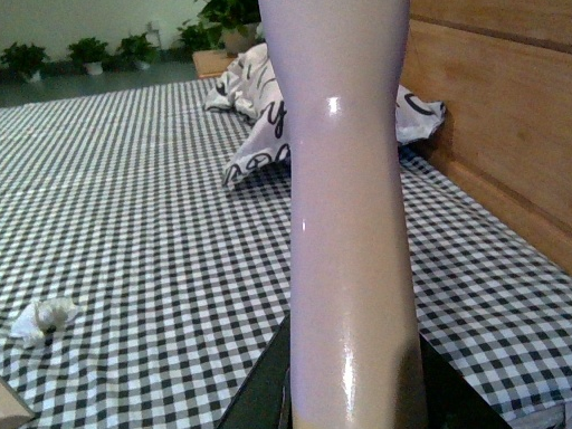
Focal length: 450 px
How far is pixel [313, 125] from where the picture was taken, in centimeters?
Roughly 9.5 cm.
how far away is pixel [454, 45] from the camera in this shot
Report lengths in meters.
Roughly 0.719 m.
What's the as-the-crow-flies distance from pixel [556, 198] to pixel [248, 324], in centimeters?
Roughly 42.1 cm.
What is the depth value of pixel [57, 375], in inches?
Roughly 18.4 in.
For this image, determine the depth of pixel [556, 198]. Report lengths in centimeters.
Roughly 55.5 cm.
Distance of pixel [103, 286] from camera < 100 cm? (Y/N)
Y.
